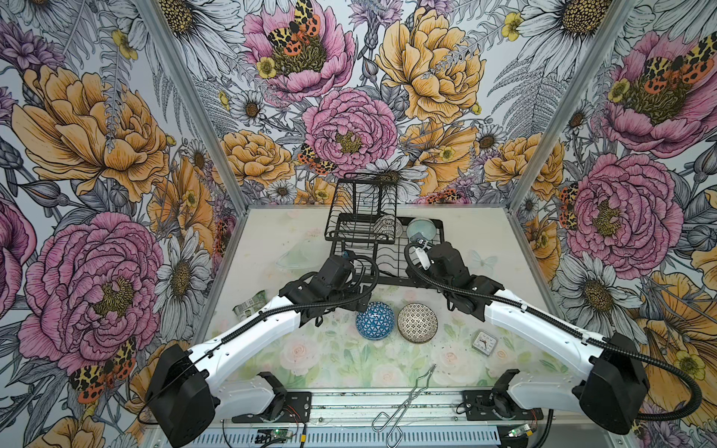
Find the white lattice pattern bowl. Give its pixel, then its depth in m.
(393, 228), 0.835 m
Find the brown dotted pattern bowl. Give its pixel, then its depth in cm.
(418, 323), 87.6 cm
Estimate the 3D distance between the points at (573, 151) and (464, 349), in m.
0.726
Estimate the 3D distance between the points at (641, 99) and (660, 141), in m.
0.127
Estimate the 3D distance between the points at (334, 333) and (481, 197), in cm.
86.0
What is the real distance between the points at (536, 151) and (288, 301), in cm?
104.2
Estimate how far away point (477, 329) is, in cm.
88.8
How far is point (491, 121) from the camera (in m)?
0.982
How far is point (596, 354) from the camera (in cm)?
42.8
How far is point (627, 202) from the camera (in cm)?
73.5
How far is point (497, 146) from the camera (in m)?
1.062
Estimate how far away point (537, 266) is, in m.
1.103
